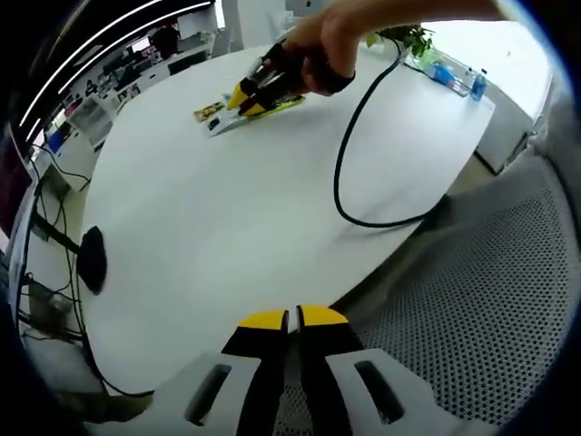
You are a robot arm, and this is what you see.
distance camera to point (329, 67) (meters) ... 0.163
nearer the camera, the white oval table at (227, 227) or point (197, 121) ... white oval table at (227, 227)
d(the white oval table at (227, 227), point (181, 119)) (meters) ... 0.306
distance camera to point (424, 232) (meters) ... 0.173
